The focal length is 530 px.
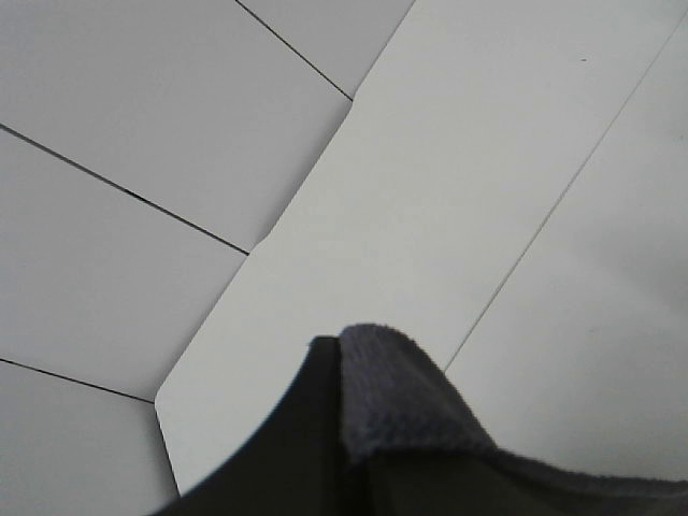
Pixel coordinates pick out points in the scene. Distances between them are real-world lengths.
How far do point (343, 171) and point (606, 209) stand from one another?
537 mm

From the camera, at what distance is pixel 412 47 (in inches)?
41.79

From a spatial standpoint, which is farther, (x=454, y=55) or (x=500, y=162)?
(x=454, y=55)

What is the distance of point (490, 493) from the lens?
62mm

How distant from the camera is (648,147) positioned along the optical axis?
0.603 metres

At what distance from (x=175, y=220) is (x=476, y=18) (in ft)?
2.245

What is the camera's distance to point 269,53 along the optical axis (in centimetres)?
101.8

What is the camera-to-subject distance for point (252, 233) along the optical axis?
1149 millimetres

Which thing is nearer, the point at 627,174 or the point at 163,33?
the point at 627,174

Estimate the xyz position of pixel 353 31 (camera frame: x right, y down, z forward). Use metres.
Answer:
(0.023, -0.414, 1.086)

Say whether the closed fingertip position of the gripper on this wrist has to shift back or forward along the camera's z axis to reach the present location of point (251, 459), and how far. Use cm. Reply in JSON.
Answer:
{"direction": "back", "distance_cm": 4.9}

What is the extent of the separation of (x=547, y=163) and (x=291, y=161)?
57.4 centimetres

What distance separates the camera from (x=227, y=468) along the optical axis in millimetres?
70

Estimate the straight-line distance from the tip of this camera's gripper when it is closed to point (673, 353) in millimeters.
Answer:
487

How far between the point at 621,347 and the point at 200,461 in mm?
736

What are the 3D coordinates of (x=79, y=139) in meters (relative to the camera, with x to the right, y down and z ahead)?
(-0.456, -0.166, 0.927)

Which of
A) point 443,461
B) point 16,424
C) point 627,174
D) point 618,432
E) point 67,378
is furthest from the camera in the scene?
point 67,378

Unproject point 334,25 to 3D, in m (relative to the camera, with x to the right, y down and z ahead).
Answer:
(-0.014, -0.418, 1.063)

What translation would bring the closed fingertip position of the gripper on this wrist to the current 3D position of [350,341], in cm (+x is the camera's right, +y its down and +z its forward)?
(0.2, -0.9, -0.8)

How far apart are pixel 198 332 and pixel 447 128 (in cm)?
69.9

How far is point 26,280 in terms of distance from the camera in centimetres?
99.1

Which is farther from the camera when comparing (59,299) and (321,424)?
(59,299)

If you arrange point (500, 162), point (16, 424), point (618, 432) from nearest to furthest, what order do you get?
point (618, 432)
point (500, 162)
point (16, 424)

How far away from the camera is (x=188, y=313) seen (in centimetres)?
116.0

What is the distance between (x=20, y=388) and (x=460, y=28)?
1.053m

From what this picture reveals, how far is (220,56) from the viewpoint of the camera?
97.9 cm

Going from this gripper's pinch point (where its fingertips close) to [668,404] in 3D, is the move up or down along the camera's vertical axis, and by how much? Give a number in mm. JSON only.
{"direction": "down", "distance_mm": 120}
